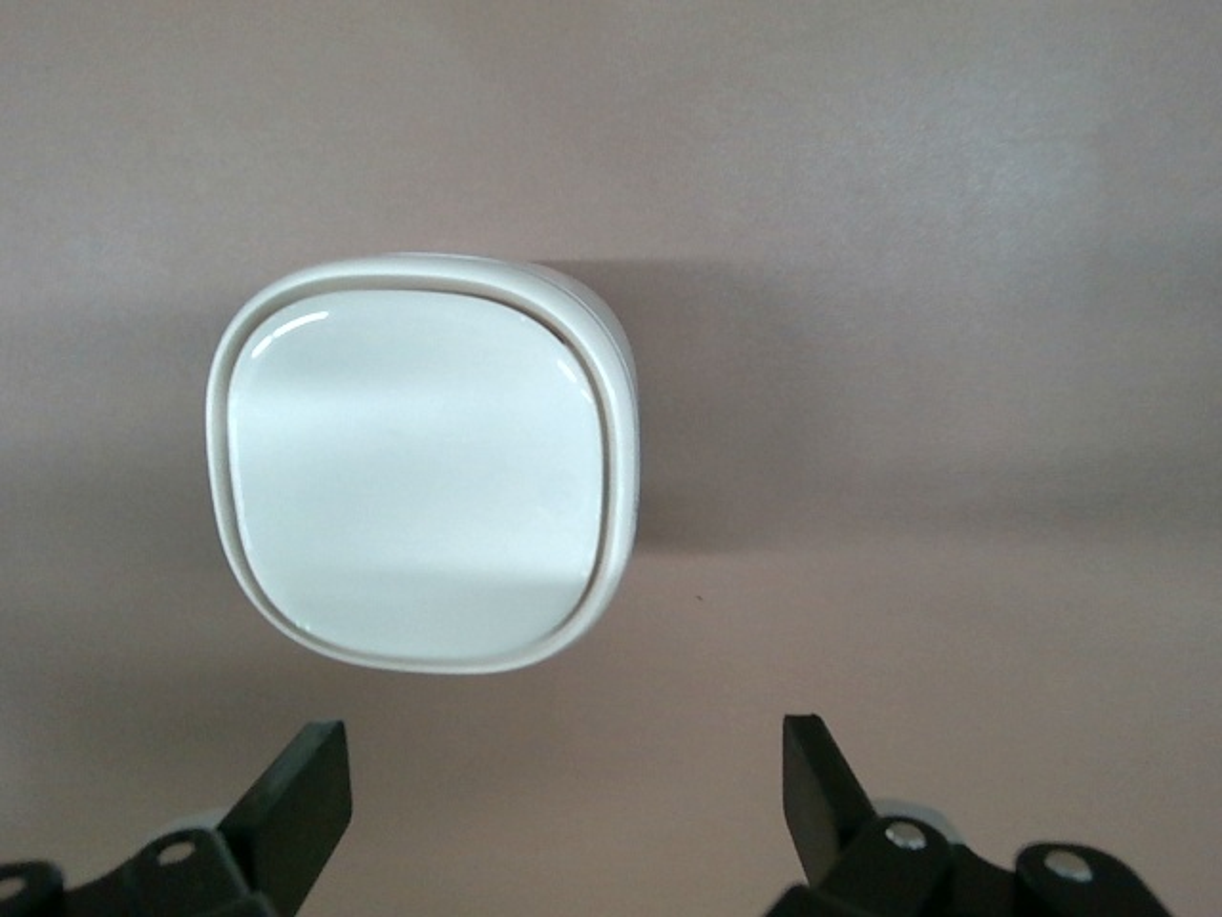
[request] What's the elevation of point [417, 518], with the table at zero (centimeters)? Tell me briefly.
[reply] Point [417, 518] is 13.5 centimetres above the table.
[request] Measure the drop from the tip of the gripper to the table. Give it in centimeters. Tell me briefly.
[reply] To bring its tips level with the table, the hand must descend 21.0 centimetres.
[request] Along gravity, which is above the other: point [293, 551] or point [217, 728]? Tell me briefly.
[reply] The one that's higher is point [293, 551].
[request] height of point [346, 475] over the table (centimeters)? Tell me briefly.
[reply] Relative to the table, the height of point [346, 475] is 13.6 centimetres.
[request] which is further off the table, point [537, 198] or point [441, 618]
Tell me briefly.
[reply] Of point [537, 198] and point [441, 618], point [441, 618] is higher.
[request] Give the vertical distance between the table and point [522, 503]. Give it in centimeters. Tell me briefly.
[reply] Measured up from the table, point [522, 503] is at 13.5 centimetres.
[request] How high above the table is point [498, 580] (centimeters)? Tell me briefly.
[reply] Point [498, 580] is 13.5 centimetres above the table.
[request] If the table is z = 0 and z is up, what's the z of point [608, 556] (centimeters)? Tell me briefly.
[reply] Measured up from the table, point [608, 556] is at 13.2 centimetres.
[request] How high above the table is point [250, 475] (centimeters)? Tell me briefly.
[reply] Point [250, 475] is 13.7 centimetres above the table.
